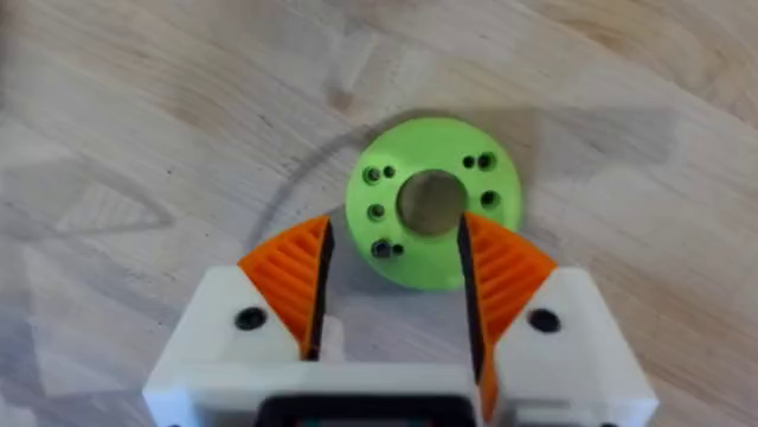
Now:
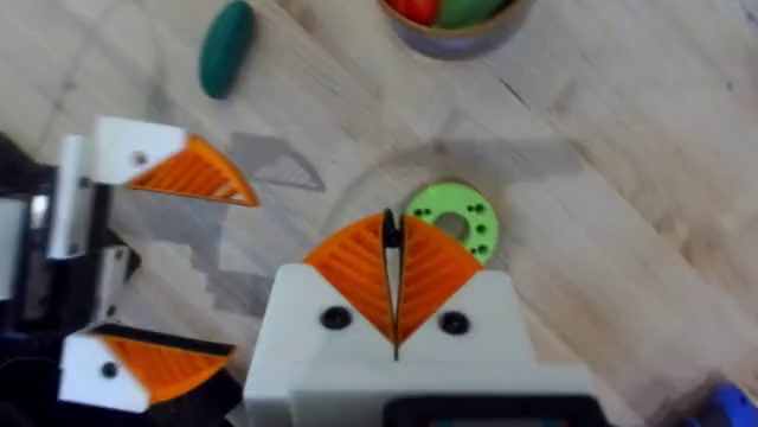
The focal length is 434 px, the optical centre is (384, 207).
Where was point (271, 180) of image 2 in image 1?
[85, 231]
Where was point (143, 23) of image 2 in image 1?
out of view
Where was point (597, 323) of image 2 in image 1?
[701, 325]
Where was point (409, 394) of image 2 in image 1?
on the gripper
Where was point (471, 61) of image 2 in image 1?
out of view
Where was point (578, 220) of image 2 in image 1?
[616, 153]
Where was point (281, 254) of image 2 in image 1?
[137, 347]
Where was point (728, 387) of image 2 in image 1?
out of view
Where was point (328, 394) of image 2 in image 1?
moved
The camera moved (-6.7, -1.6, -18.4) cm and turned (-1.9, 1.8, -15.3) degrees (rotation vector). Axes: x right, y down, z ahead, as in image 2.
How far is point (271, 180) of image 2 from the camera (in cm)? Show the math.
Same point in image 1: (85, 231)
Lens distortion: small
With the camera's turn undone = (85, 231) rotated by (1.9, -1.8, 15.3) degrees = (70, 134)
Shift in x = 70 - 271 = -201 px
Pixels from centre = 70 - 384 = -314 px
Depth = (focal length * move right - pixels from centre * move ahead) / shift = (434 * (-6.7) - (-314) * (-18.4)) / (-201) = (-2907.8 - 5777.6) / (-201) = -8685.4 / (-201) = 43.2 cm
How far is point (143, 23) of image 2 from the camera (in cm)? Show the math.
Same point in image 1: out of view, so can't triangulate
Depth ≈ 42.0 cm
